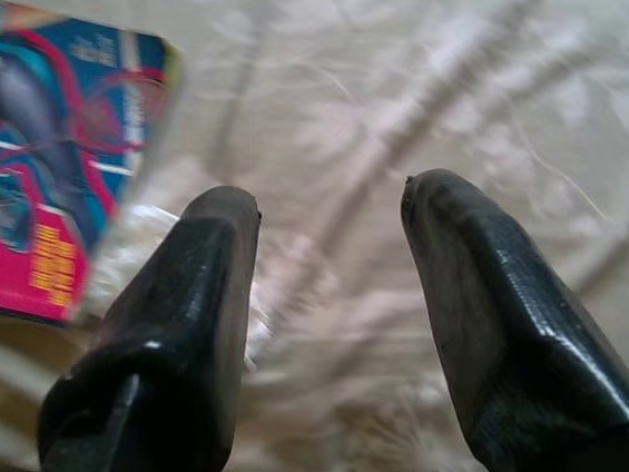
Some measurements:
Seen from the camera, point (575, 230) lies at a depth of 24.9 centimeters.
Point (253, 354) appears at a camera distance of 21.7 centimeters.
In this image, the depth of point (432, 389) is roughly 22.7 centimeters.
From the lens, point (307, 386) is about 22.1 centimeters away.
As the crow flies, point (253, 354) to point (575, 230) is 19.0 centimeters.
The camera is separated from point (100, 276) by 20.6 centimeters.
